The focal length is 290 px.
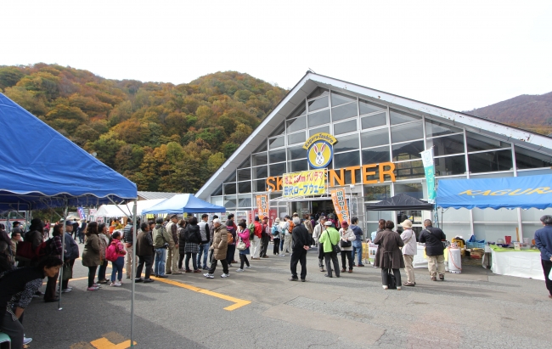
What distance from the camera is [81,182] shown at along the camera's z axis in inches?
165

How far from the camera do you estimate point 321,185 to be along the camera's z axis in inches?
565

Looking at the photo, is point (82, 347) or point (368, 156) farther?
point (368, 156)

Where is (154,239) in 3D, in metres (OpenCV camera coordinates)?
(-3.41, 1.81, 8.16)

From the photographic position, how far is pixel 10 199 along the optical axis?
7.28 meters

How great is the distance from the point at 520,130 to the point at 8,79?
79693 millimetres

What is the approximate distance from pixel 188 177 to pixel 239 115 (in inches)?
805

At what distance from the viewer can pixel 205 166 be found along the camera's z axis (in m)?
49.3

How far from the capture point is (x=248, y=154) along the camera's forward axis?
18.3 meters

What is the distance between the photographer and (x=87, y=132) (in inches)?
1992

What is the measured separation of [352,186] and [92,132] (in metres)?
52.4

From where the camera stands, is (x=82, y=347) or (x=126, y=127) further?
(x=126, y=127)

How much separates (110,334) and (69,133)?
186ft

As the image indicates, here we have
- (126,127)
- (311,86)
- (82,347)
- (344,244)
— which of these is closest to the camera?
(82,347)

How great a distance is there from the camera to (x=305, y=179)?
15.0 metres

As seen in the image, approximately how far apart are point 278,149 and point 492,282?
39.4ft

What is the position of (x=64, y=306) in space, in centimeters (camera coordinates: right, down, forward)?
(-406, 253, 561)

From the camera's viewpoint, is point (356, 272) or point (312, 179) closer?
point (356, 272)

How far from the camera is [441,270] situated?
7484 mm

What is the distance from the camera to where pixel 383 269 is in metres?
6.74

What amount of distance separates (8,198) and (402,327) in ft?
29.6

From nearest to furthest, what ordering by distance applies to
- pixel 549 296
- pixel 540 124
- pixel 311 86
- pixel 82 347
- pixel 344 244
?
1. pixel 82 347
2. pixel 549 296
3. pixel 344 244
4. pixel 311 86
5. pixel 540 124

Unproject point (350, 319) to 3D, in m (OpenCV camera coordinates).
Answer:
(1.23, 2.40, 4.82)
